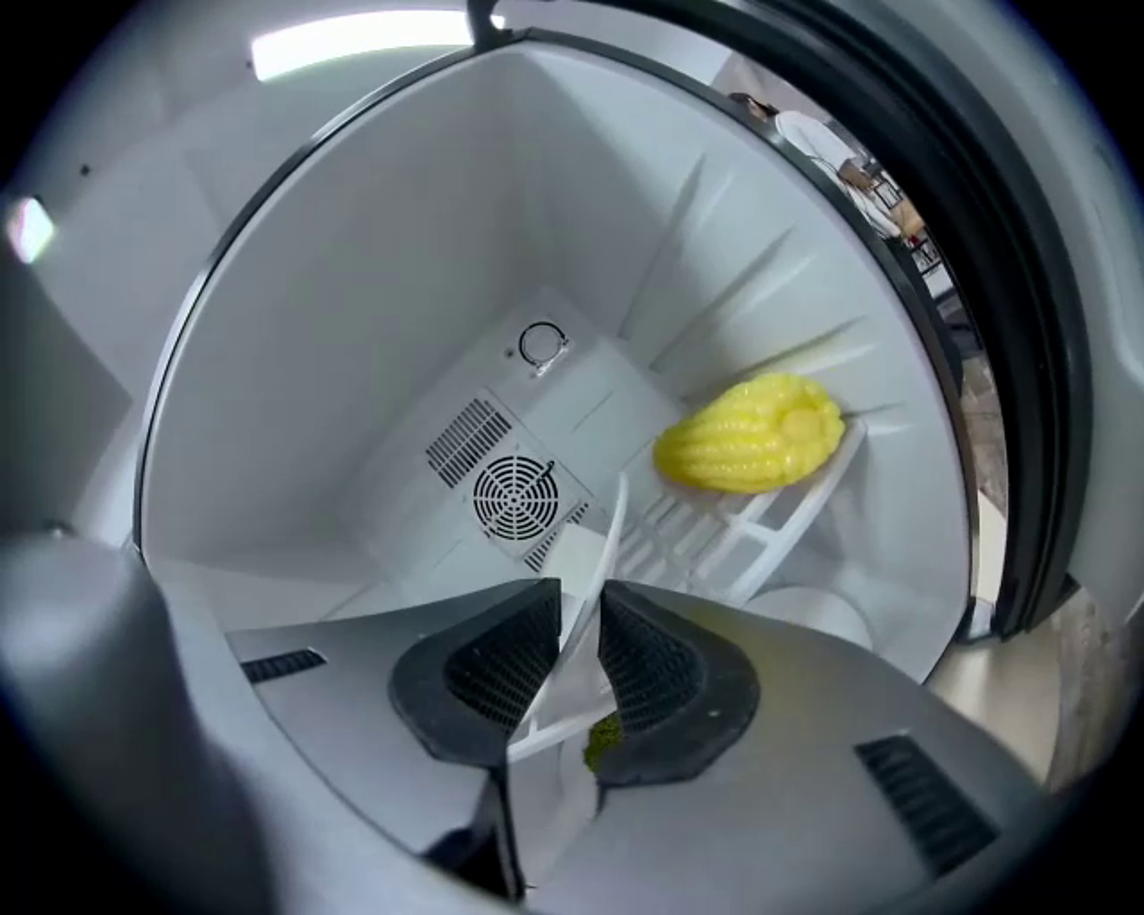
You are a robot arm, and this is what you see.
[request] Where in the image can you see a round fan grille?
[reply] <515, 495>
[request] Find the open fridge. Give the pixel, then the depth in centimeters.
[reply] <360, 324>, 12.8 cm
